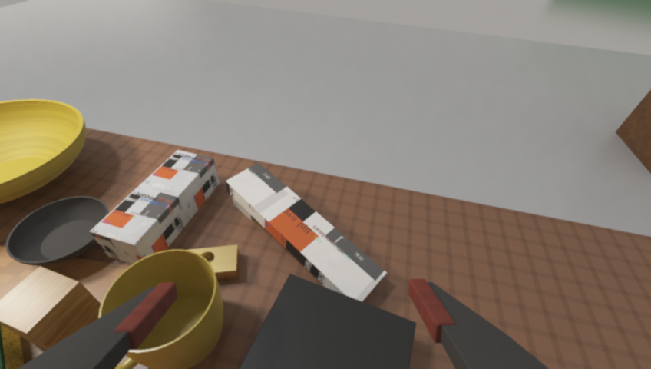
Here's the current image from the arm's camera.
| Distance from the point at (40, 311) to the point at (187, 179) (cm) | 19.0 |
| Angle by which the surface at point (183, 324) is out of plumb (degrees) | 90 |
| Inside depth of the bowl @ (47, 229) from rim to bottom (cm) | 2.3 |
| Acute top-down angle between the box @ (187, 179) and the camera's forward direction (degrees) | 13 |
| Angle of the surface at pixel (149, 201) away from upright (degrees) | 90 |
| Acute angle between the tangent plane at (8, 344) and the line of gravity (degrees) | 1 |
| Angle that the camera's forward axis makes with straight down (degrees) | 47 |
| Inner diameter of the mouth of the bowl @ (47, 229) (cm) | 9.3 |
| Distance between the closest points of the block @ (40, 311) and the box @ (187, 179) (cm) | 5.3 |
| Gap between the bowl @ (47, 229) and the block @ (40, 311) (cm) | 3.6 |
